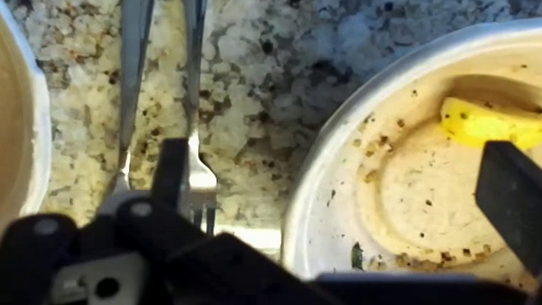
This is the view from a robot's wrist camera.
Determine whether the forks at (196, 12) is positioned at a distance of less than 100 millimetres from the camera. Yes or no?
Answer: No.
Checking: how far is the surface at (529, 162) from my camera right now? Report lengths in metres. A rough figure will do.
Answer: 0.14 metres.
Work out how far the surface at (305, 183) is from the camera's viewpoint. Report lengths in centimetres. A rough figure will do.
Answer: 23 centimetres.
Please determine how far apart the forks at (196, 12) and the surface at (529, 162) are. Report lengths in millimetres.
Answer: 164 millimetres.
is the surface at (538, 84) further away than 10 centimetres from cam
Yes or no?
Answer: Yes.
